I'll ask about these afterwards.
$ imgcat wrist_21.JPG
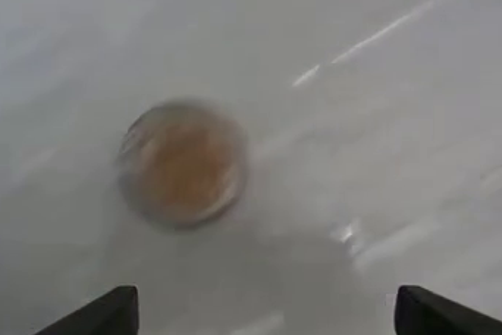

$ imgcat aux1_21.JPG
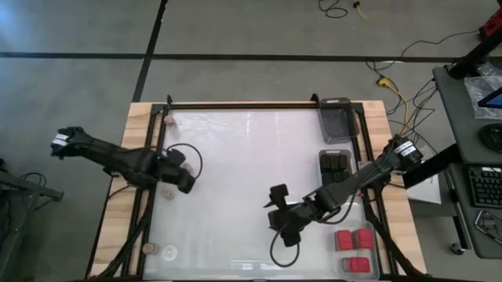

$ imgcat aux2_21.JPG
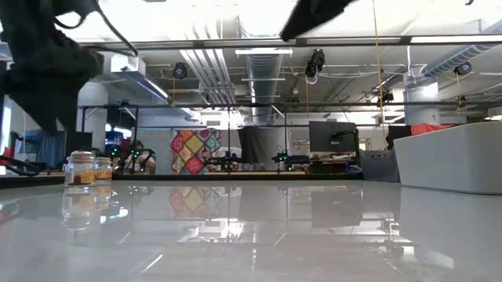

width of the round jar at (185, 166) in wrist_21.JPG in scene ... 5.2 cm.
